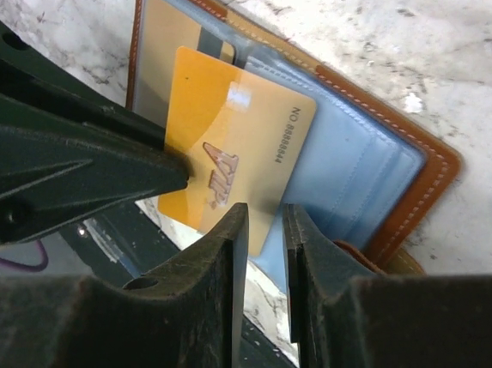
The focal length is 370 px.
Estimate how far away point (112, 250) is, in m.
0.29
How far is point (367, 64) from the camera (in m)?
0.12
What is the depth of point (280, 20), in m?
0.14
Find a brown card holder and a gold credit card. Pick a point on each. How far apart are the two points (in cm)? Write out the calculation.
Brown card holder: at (440, 171), depth ≈ 11.4 cm
Gold credit card: at (239, 118), depth ≈ 14.2 cm
Gap across the image ≈ 6.8 cm
Depth gap = 14.2 - 11.4 = 2.8 cm
Total distance = √(gap across the image² + depth gap²) = √(6.8² + 2.8²) = 7.4 cm
